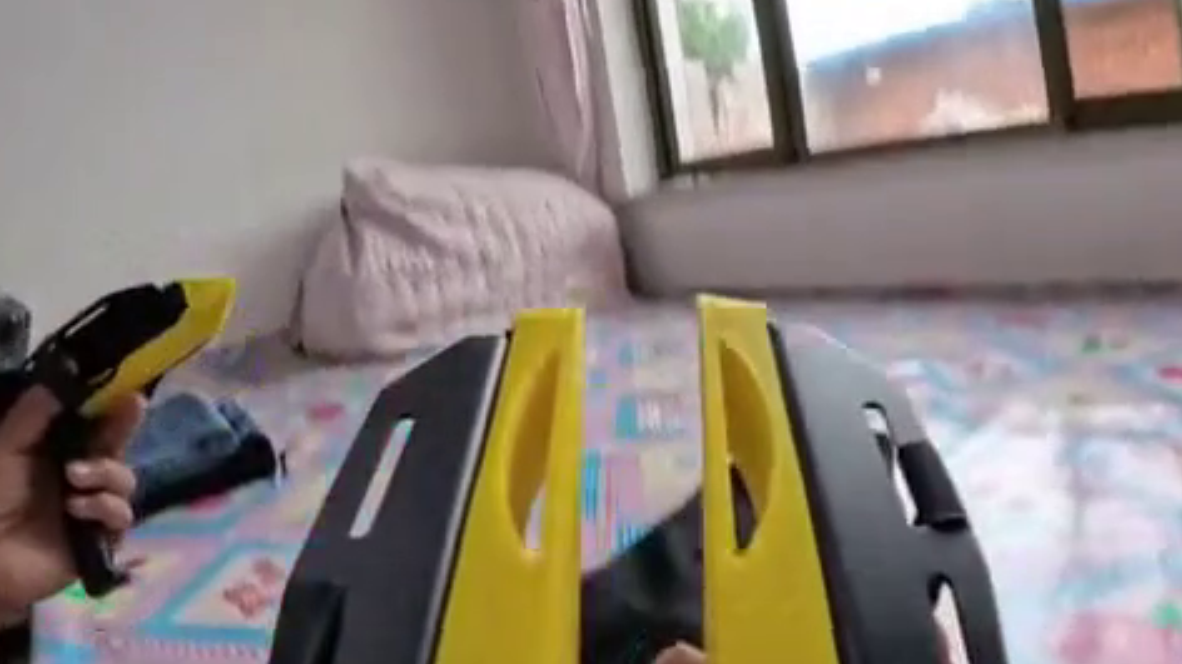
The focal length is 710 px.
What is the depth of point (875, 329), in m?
1.649
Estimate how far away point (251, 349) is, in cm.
206.8
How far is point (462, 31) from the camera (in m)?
2.430
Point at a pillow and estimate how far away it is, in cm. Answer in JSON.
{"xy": [409, 261], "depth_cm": 200.4}
